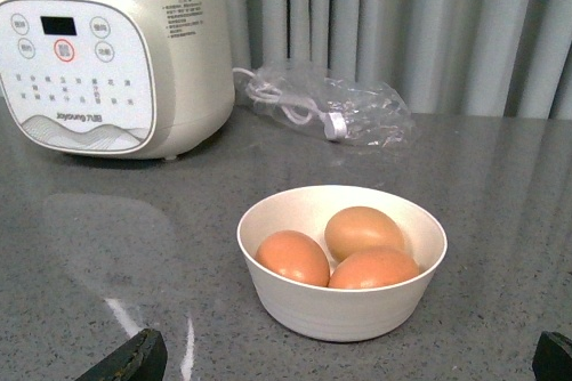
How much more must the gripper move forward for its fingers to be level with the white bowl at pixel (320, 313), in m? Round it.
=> Around 0.10 m.
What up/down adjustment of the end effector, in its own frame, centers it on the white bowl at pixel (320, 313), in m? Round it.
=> Down: 0.08 m.
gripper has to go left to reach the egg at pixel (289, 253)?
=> Yes.
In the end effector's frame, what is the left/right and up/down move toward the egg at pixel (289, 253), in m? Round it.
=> Left: 0.02 m, down: 0.06 m.
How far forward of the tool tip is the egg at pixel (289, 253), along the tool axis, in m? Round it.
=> Around 0.14 m.
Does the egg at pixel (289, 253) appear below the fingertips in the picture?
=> No.
